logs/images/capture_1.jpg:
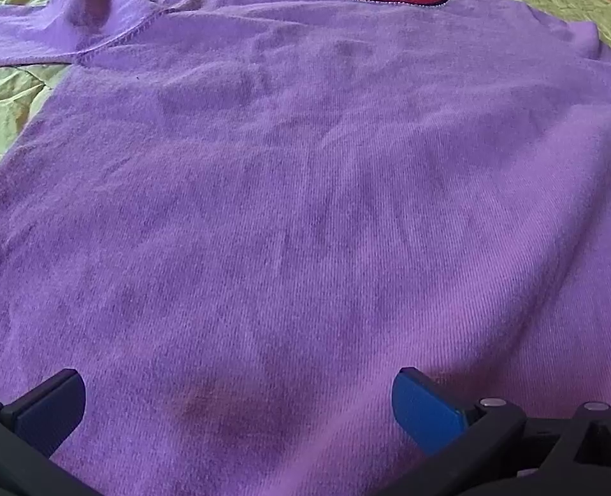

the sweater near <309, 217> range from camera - 221 mm
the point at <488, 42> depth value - 366 mm
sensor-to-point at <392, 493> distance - 64 mm
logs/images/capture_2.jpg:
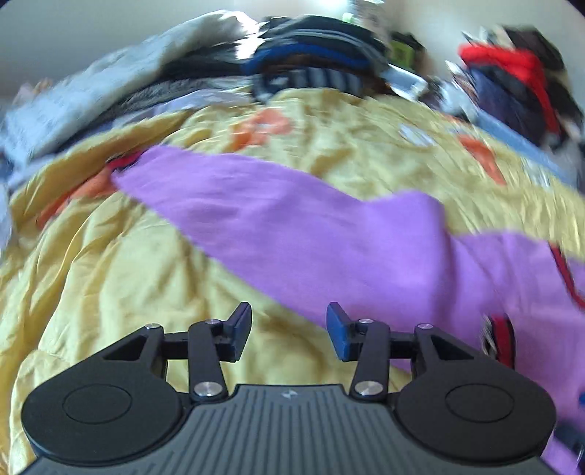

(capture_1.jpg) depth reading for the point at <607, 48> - 405 mm
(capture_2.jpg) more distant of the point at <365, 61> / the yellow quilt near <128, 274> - the point at <365, 61>
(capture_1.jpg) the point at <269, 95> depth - 289 mm
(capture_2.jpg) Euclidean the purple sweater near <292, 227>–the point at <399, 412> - 179 mm
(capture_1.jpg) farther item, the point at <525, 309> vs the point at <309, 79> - the point at <309, 79>
